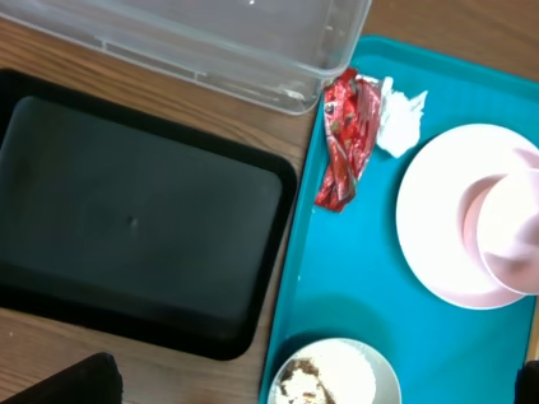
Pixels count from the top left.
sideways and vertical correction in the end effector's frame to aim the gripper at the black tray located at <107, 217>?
Left 19.4 centimeters, down 8.3 centimeters.
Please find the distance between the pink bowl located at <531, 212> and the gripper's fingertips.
41.1 centimeters.
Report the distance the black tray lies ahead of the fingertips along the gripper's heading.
27.2 centimeters.
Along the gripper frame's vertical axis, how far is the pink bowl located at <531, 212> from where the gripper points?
Down 10.2 centimeters.
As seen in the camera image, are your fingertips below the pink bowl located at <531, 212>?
Yes.
